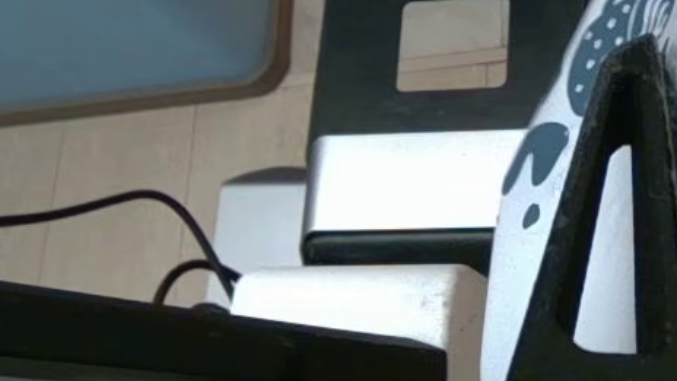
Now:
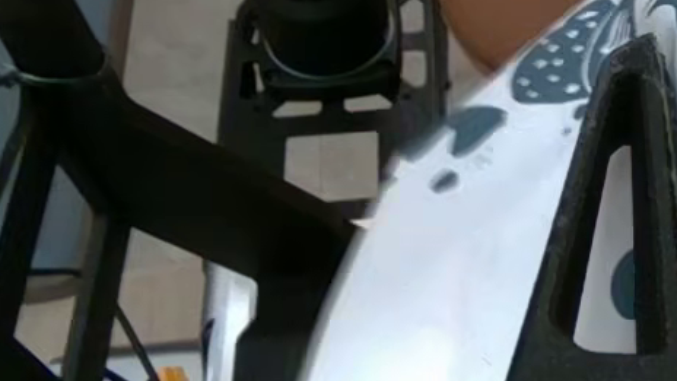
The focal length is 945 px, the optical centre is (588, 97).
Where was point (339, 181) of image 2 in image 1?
[462, 62]
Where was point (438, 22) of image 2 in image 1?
out of view
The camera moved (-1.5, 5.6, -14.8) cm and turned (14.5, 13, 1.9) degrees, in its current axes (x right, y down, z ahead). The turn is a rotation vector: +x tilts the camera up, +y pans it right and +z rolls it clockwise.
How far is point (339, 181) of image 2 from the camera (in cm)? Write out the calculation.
Same point in image 1: (462, 62)
Lens distortion: small
With the camera's turn undone = (462, 62) rotated by (-14.5, -13, -1.9) degrees = (229, 319)
Shift in y = 319 − 181 = 138 px
Pixels from centre = 319 − 97 = 222 px
Depth = (focal length × move down − pixels from centre × move ahead) / shift = (945 × 5.6 − 222 × (-14.8)) / 138 = (5292 − (-3285.6)) / 138 = 8577.6 / 138 = 62.2 cm
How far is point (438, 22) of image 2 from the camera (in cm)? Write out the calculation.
Same point in image 1: out of view, so can't triangulate
Depth ≈ 70.6 cm
